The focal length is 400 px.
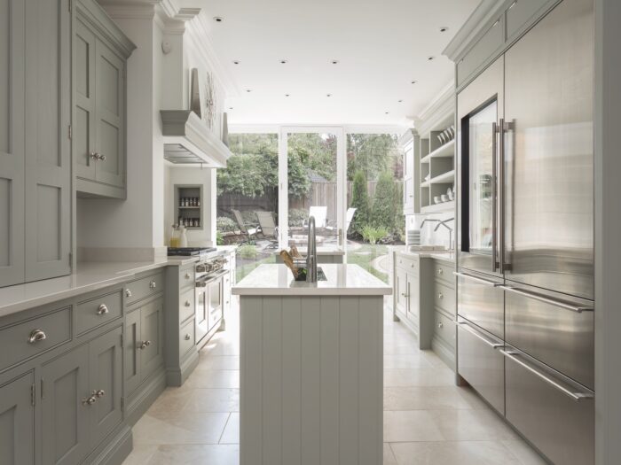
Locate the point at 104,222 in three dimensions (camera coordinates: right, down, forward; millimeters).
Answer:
(-1563, -74, 3055)

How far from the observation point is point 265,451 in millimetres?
1819

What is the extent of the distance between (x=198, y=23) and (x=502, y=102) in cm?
242

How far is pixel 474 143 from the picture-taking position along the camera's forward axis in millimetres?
2850

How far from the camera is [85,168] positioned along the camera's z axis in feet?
7.99

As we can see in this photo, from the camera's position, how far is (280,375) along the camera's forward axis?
1827mm

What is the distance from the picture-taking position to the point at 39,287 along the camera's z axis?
5.46 feet

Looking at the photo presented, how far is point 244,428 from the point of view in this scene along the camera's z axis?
1.81 m

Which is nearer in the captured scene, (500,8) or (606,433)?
(606,433)

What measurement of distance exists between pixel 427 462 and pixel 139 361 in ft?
5.93

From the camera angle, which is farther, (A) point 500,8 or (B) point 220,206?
(B) point 220,206

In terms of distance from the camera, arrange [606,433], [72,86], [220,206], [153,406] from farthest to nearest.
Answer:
[220,206] → [153,406] → [72,86] → [606,433]

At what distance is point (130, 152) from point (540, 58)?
2706 millimetres

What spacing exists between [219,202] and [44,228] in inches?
174

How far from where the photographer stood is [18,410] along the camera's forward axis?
136 centimetres

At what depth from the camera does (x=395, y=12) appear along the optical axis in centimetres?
316

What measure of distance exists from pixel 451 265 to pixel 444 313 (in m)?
0.53

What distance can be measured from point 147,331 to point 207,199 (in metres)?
2.56

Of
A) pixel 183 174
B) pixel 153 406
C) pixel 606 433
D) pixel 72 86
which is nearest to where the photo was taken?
pixel 606 433

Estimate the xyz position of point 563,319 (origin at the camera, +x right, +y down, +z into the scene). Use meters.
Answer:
(1.12, 0.39, 1.79)

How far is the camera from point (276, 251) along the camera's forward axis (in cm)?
632

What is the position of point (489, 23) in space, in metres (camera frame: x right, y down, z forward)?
(1.14, -1.33, 2.57)

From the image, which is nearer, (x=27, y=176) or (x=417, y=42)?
(x=27, y=176)
